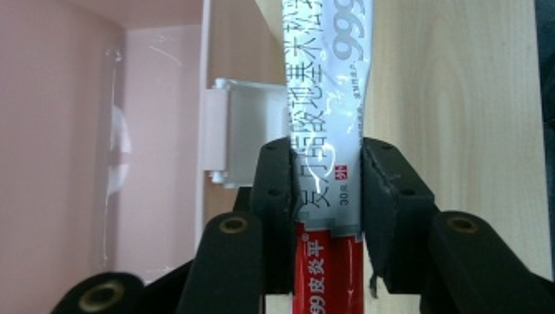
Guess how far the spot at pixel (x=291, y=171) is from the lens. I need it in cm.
9 cm from the camera.

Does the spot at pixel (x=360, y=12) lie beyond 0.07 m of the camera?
Yes.

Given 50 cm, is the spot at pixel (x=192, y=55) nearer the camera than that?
Yes.

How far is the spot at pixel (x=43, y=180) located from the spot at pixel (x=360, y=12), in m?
I get 0.25 m.

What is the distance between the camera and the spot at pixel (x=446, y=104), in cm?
Roughly 24 cm from the viewpoint.

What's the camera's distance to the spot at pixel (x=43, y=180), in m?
0.26 m from the camera.

